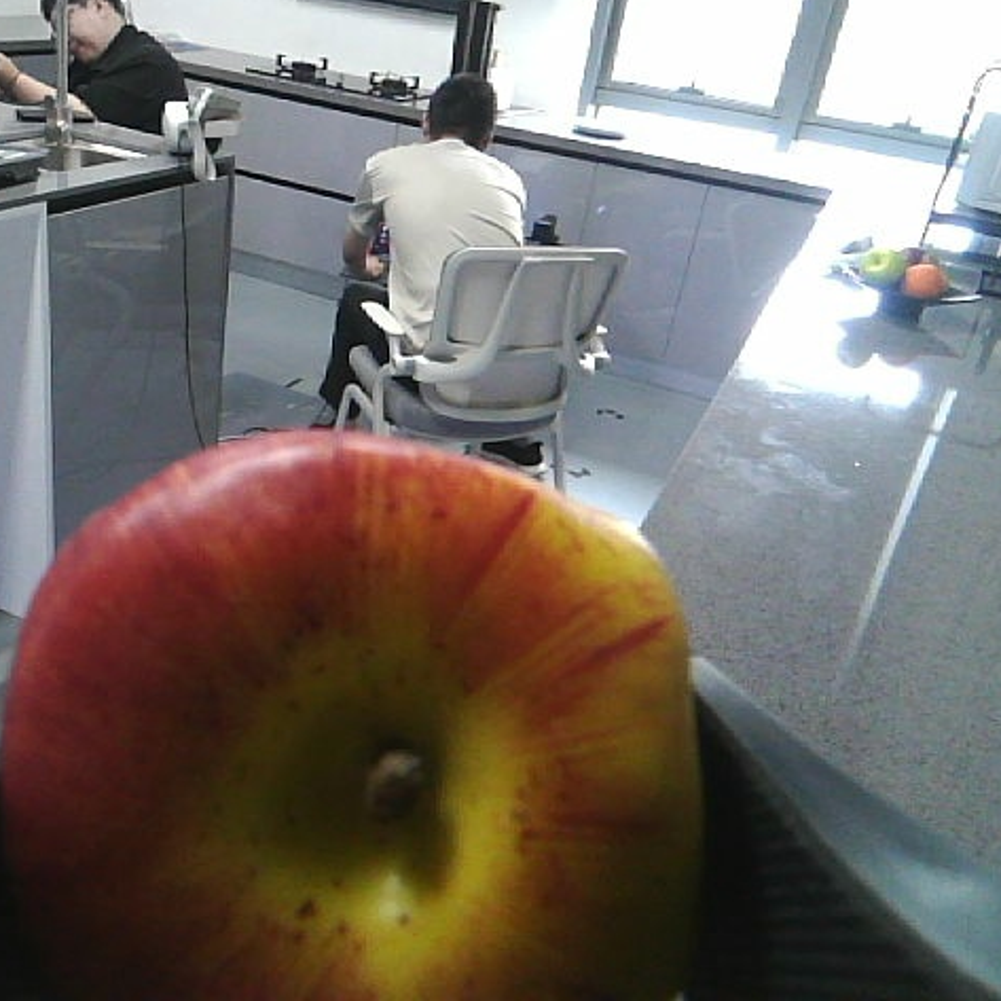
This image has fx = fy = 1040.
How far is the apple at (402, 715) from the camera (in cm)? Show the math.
True size: about 6.1 cm
Opposite edges: (5, 715), (693, 715)
Size in the image = 693 - 5 = 688 px
Distance = focal length * true size / size in the image = 1040 * 6.1 / 688 = 9.2 cm
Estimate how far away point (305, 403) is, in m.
3.469
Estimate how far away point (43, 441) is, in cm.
203.7
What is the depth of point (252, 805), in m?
0.090
